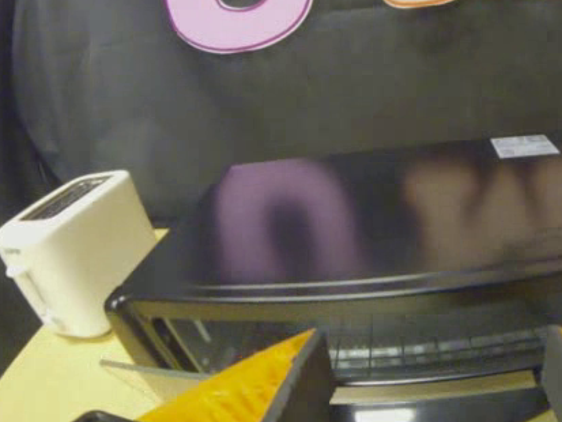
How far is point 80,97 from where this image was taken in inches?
30.38

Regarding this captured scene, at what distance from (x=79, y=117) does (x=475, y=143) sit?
29.20 inches

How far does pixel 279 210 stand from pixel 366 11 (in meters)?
0.447

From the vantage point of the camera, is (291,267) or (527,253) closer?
(527,253)

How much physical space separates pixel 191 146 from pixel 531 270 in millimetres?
664

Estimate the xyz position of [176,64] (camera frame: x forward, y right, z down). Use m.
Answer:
(0.693, -0.189, -0.261)

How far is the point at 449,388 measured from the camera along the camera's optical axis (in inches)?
6.30

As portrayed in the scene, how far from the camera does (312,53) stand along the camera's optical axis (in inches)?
24.67

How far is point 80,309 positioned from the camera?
470 mm

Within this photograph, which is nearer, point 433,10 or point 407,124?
point 433,10

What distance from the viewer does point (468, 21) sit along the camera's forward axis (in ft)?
1.764

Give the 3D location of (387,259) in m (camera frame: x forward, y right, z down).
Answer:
(0.205, 0.049, 0.026)

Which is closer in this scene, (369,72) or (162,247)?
(162,247)

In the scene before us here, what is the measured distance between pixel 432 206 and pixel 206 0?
1.889ft

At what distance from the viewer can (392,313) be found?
184 millimetres

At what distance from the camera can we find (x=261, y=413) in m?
0.104

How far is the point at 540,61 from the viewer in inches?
21.00

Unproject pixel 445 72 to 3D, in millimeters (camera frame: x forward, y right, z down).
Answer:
(585, 230, -231)

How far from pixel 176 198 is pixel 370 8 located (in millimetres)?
500

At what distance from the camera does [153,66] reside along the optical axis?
0.705m

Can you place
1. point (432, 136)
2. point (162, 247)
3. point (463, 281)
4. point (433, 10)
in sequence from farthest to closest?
point (432, 136), point (433, 10), point (162, 247), point (463, 281)

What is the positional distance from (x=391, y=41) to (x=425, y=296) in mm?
527

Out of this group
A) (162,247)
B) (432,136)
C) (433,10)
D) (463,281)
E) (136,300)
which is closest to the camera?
(463,281)
